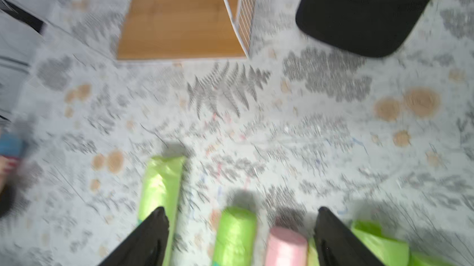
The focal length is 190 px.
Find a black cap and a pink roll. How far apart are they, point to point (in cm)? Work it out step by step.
Black cap: pixel (363, 18), depth ≈ 27.7 cm
Pink roll: pixel (286, 259), depth ≈ 21.6 cm
Offset across the image ≈ 31.2 cm
Depth offset = 27.7 − 21.6 = 6.1 cm
Distance = √(offset across the image² + depth offset²) = √(31.2² + 6.1²) = 31.8 cm
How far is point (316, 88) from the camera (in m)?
0.293
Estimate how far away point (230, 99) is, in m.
0.325
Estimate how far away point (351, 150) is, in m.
0.262
